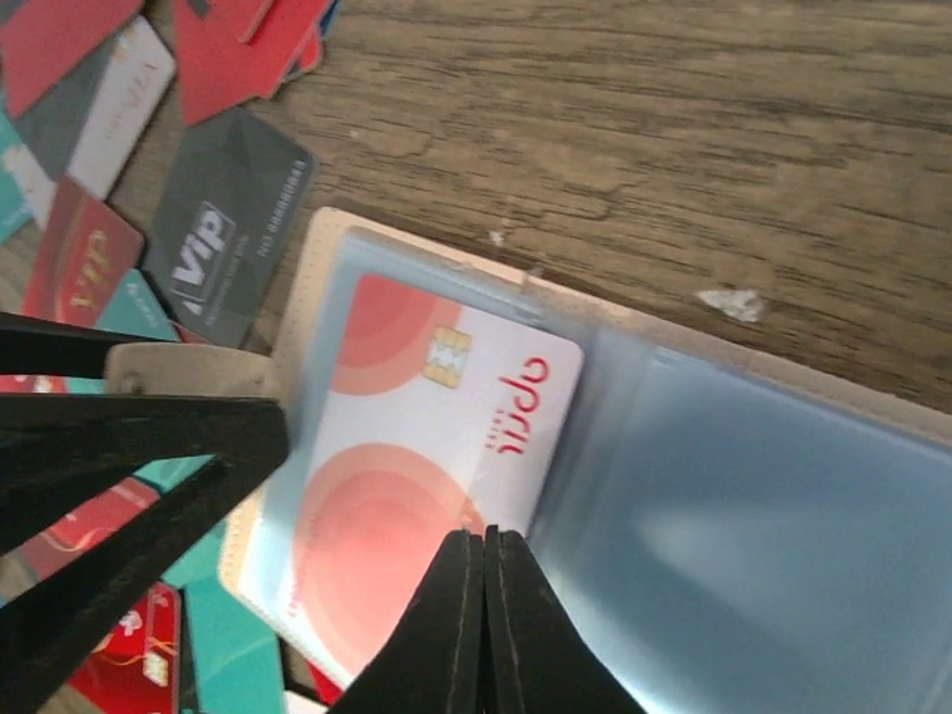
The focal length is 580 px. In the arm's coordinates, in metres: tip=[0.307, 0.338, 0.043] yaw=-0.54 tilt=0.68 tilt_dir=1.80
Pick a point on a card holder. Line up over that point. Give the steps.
Card holder: at (741, 528)
Going straight down, the gripper lands at: (542, 531)
Offset right in the picture ≈ 0.038 m
Offset up in the picture ≈ 0.007 m
Picture right, in the arm's axes = (cos(yaw), sin(yaw)) = (cos(-0.54), sin(-0.54)) = (0.858, -0.514)
Picture up, in the arm's axes = (-sin(yaw), cos(yaw)) = (0.514, 0.858)
Move = offset right × picture right + offset up × picture up = 0.038 × (0.858, -0.514) + 0.007 × (0.514, 0.858) = (0.036, -0.014) m
Goal = tip + move = (0.307, 0.338) + (0.036, -0.014) = (0.343, 0.324) m
Length of the move = √(0.036² + (-0.014)²) = 0.039 m
Lined up to begin with (within 0.02 m)? 0.039 ≥ 0.02, so no
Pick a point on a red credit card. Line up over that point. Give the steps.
Red credit card: at (48, 36)
Going straight down, the gripper lands at: (542, 531)
Offset right in the picture ≈ -0.182 m
Offset up in the picture ≈ 0.150 m
Picture right, in the arm's axes = (cos(yaw), sin(yaw)) = (cos(-0.54), sin(-0.54)) = (0.858, -0.514)
Picture up, in the arm's axes = (-sin(yaw), cos(yaw)) = (0.514, 0.858)
Move = offset right × picture right + offset up × picture up = -0.182 × (0.858, -0.514) + 0.150 × (0.514, 0.858) = (-0.079, 0.222) m
Goal = tip + move = (0.307, 0.338) + (-0.079, 0.222) = (0.228, 0.560) m
Length of the move = √((-0.079)² + 0.222²) = 0.236 m
Lined up to begin with (within 0.02 m)? 0.236 ≥ 0.02, so no
